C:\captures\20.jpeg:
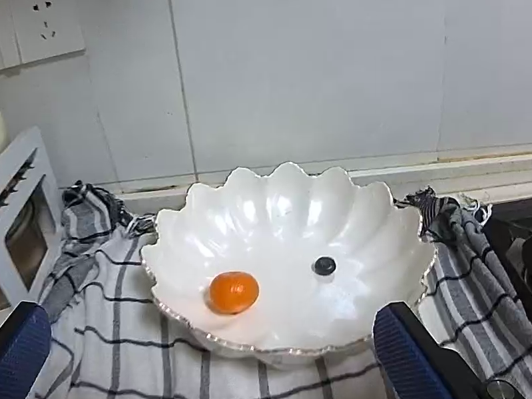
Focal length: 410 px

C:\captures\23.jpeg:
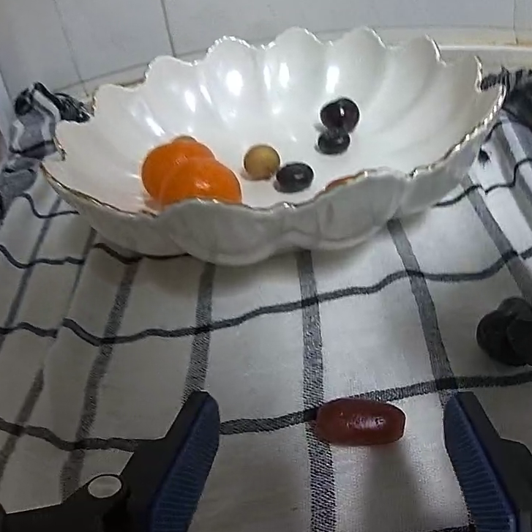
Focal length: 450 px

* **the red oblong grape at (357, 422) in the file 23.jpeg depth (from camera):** 15.3 centimetres
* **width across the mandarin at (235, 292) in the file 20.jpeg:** 5.0 centimetres
